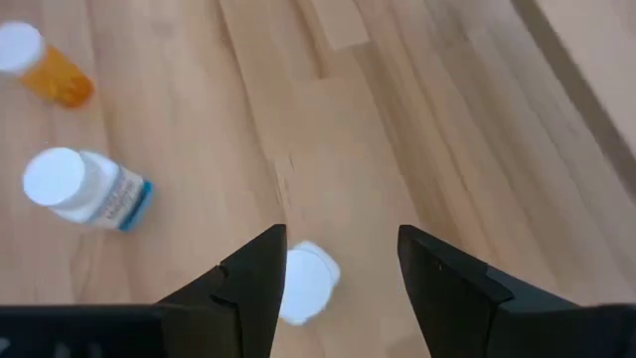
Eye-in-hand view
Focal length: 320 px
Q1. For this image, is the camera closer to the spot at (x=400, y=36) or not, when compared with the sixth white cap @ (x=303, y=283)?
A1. No

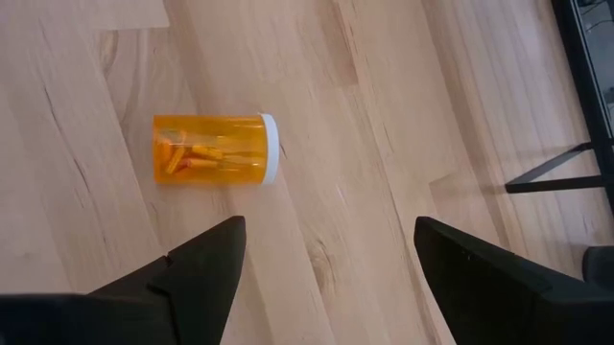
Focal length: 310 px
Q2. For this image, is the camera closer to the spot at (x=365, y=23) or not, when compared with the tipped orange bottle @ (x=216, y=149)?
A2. No

